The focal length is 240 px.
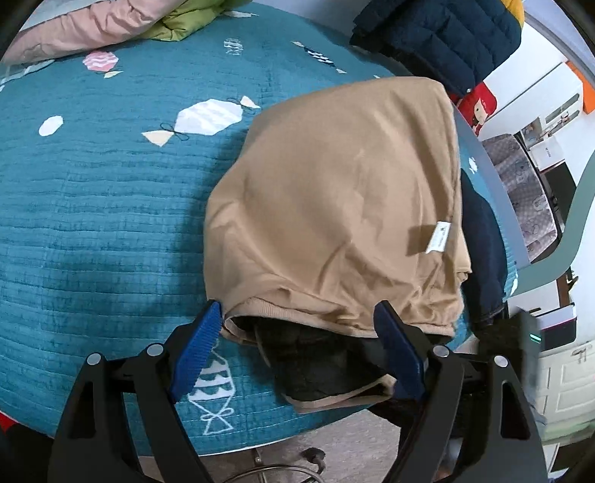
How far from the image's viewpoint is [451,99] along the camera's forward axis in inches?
41.60

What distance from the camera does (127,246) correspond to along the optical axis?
166mm

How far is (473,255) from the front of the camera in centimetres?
34.9

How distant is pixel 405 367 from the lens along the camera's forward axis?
0.07 m

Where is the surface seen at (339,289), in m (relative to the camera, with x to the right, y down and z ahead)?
(0.026, 0.030, 0.142)

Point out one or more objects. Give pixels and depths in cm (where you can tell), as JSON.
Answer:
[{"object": "tan garment", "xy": [336, 194], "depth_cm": 14.1}, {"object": "teal bedspread", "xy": [88, 224]}, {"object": "navy puffer jacket", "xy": [443, 30]}, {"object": "white label", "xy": [437, 238]}, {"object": "dark navy garment", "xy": [484, 239], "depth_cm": 35.2}]

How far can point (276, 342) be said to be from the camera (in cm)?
15.5

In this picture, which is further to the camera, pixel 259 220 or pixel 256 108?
pixel 256 108

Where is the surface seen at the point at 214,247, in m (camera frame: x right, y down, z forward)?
(-0.053, 0.004, 0.143)

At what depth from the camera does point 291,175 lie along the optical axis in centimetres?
14.6

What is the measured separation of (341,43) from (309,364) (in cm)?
98.3

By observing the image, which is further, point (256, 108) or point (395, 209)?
point (256, 108)

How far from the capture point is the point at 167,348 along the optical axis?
71 millimetres

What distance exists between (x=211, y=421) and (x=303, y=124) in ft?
0.81

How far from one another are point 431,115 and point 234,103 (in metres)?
0.26

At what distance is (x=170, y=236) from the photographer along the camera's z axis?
0.619ft

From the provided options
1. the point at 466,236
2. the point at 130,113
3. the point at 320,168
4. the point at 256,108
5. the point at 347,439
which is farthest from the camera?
the point at 347,439

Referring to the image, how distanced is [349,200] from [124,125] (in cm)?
27.2
